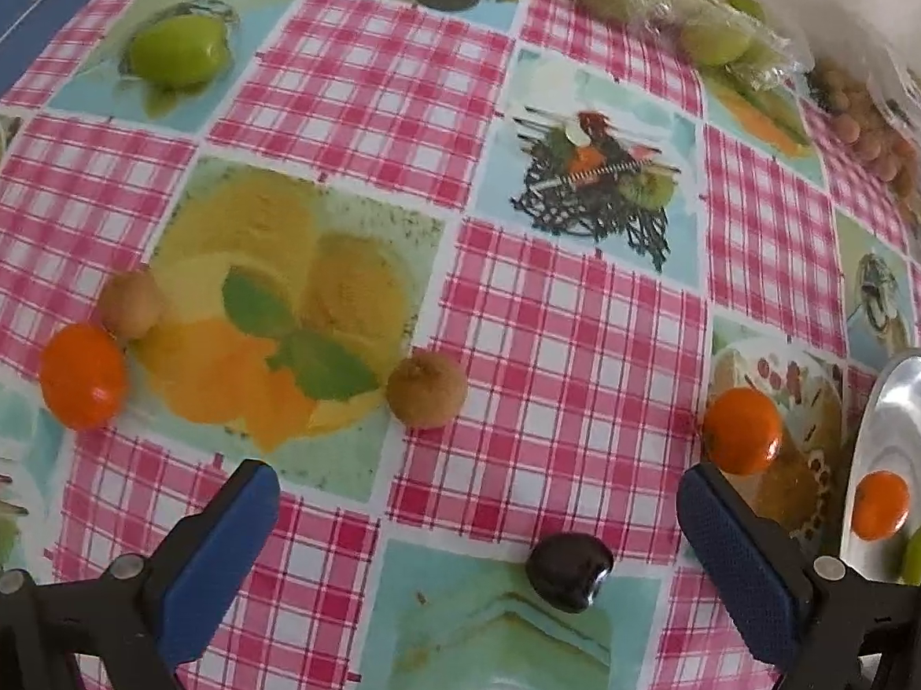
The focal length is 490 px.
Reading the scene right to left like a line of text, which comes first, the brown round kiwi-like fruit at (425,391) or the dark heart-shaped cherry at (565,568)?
the dark heart-shaped cherry
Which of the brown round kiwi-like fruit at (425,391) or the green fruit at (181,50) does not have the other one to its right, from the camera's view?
the brown round kiwi-like fruit
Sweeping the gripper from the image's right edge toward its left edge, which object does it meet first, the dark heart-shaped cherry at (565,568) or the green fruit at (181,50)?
the dark heart-shaped cherry
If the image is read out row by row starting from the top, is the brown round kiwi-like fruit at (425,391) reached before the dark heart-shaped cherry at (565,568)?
yes
